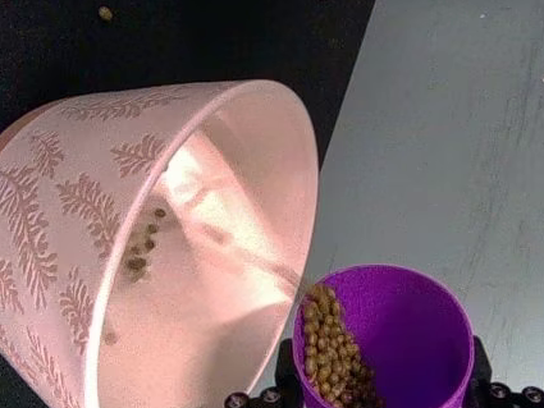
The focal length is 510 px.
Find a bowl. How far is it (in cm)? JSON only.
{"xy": [42, 206], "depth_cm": 13.3}
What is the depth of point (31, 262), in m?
0.129
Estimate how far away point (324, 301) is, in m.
0.159
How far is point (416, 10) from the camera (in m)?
0.813
